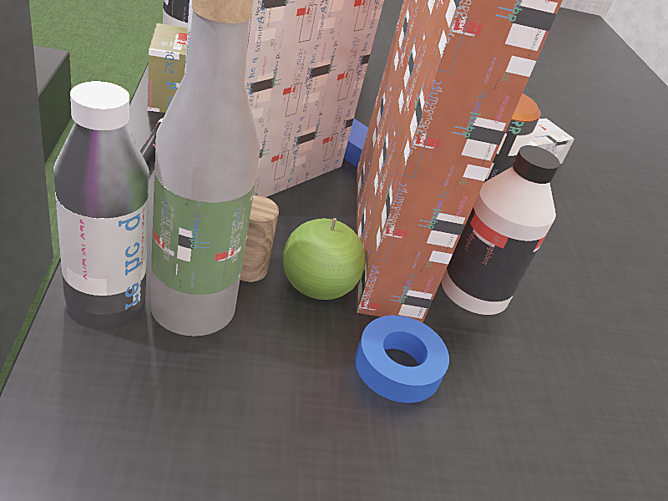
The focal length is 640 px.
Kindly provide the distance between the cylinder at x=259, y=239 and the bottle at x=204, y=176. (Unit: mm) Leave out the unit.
114
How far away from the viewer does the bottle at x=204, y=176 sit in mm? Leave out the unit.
352
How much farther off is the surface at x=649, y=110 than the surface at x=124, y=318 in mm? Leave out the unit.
509
